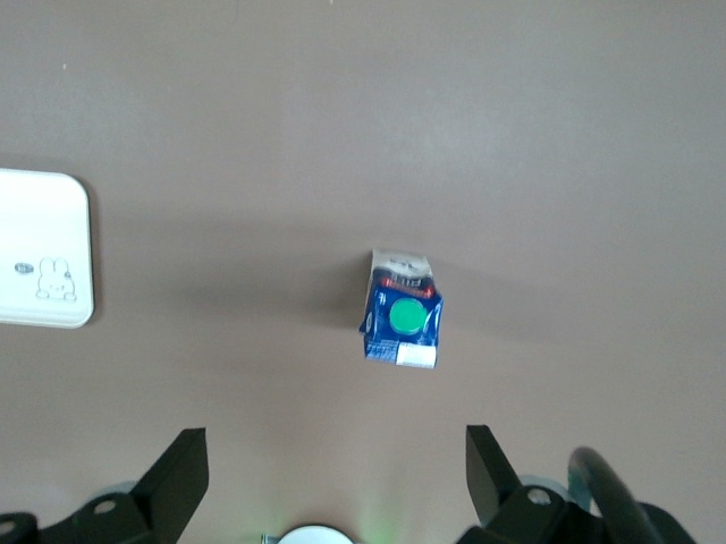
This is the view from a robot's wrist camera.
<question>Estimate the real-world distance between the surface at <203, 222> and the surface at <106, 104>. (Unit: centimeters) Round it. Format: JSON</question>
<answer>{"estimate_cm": 20}</answer>
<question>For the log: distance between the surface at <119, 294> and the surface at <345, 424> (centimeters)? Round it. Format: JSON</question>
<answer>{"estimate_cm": 39}</answer>
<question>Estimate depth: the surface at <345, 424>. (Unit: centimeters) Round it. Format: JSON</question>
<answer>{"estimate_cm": 68}</answer>
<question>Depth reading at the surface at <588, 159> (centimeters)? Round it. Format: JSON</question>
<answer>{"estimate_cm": 58}</answer>
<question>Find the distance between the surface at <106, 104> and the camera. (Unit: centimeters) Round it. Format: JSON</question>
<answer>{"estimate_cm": 58}</answer>
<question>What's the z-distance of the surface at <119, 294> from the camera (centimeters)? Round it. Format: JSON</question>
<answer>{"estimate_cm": 63}</answer>
